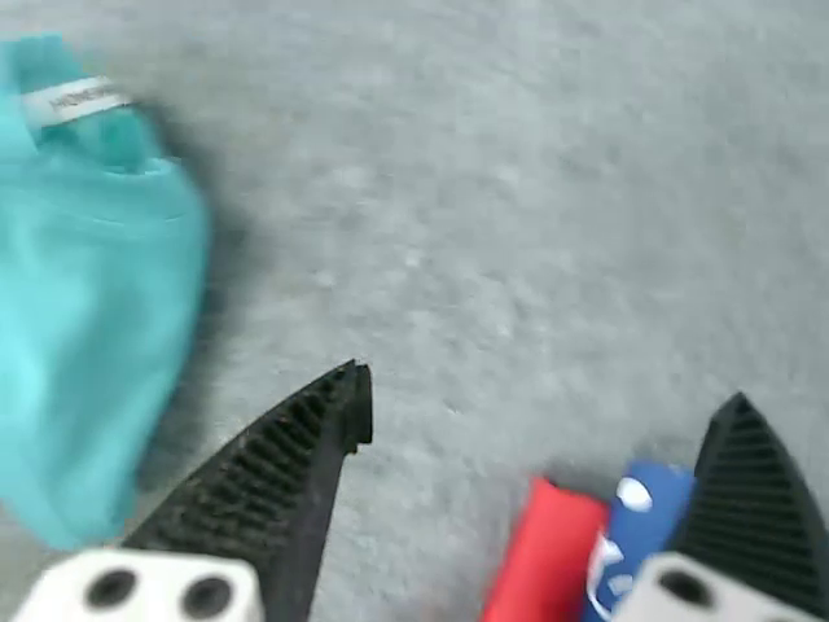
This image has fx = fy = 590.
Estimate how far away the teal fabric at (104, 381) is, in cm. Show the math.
Physical size ≈ 15.1 cm
Edge pixels: (104, 112), (104, 538)
Apparent size = 538 - 112 = 426 px
Depth = focal length · physical size / apparent size = 590 · 15.1 / 426 = 20.9 cm
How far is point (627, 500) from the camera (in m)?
0.23
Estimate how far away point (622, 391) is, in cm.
24.5
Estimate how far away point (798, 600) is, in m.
0.07
